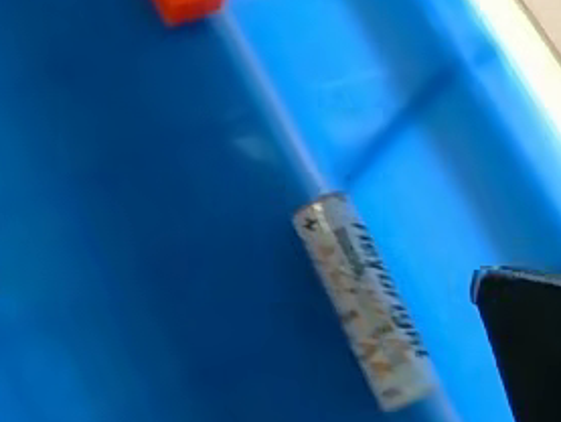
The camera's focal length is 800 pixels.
The length of the battery is what, in cm? Answer: Best guess, 5 cm.
What depth does the camera see the battery at, in cm? Answer: 16 cm from the camera.
